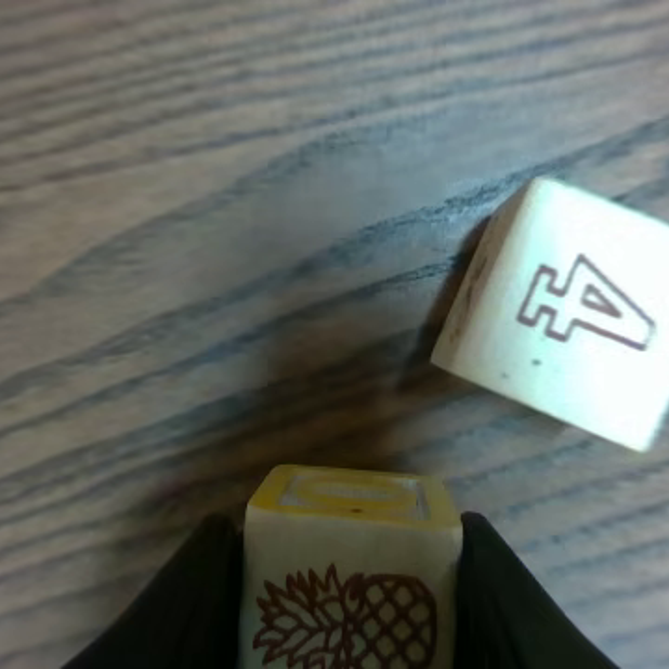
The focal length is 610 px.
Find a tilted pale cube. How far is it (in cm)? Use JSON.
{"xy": [582, 314], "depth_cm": 8.2}
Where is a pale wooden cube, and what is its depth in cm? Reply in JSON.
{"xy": [346, 604], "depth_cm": 7.9}
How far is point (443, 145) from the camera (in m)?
0.113
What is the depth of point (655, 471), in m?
0.111
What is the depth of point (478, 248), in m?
0.108
